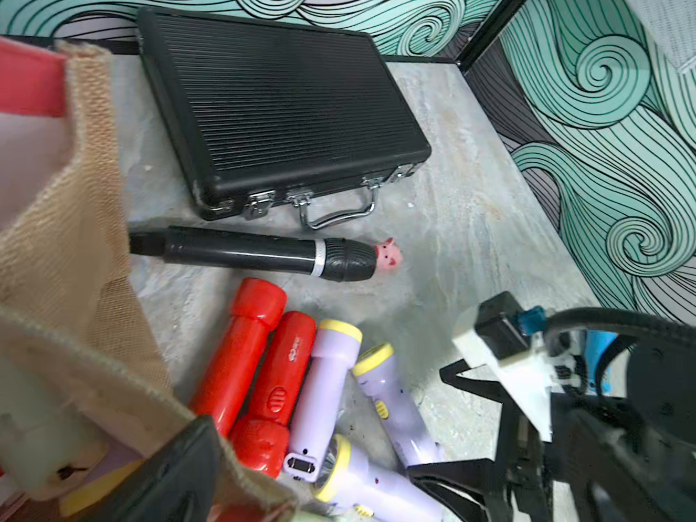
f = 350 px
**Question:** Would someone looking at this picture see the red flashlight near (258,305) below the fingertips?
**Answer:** no

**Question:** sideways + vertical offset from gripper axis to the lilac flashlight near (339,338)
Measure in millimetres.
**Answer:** 48 millimetres to the left / 152 millimetres down

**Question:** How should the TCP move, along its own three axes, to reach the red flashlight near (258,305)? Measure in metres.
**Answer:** 0.115 metres to the left / 0.111 metres down / 0.183 metres forward

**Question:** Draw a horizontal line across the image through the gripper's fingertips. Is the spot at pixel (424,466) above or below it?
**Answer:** below

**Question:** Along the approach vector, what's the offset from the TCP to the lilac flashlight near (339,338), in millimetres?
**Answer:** 188 millimetres

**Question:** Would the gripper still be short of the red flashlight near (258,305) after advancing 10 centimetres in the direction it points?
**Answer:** yes

